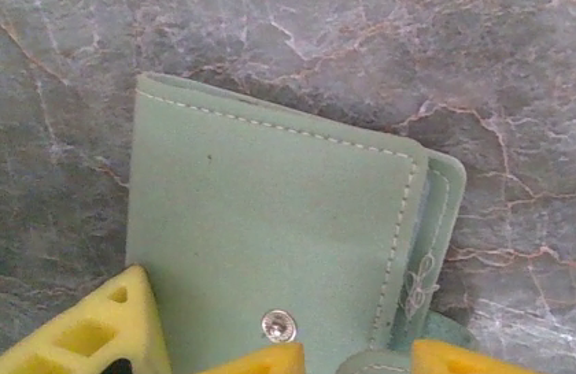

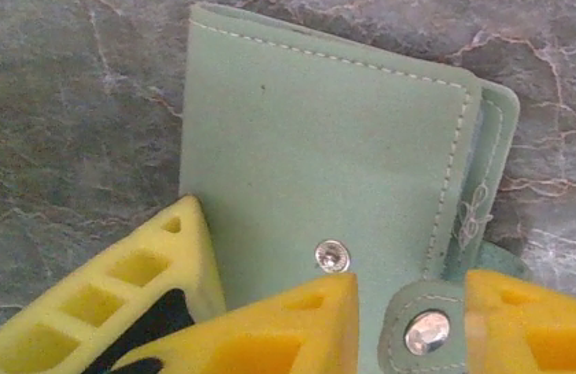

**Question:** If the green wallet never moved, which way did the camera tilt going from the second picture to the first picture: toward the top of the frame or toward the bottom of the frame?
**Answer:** toward the top of the frame

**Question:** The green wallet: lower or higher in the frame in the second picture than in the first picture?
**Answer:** higher

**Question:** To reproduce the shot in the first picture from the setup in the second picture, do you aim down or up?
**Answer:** up

